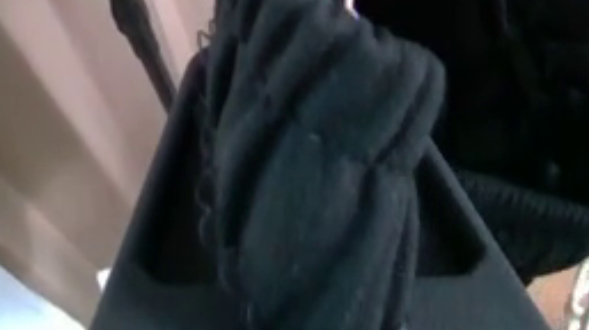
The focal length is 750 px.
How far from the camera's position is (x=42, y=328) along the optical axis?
93.8cm

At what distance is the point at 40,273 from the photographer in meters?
1.082

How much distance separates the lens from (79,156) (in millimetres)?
1082

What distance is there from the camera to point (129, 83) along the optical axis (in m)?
1.120

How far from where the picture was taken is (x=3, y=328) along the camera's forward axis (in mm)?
841

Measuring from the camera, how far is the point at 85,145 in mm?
1081
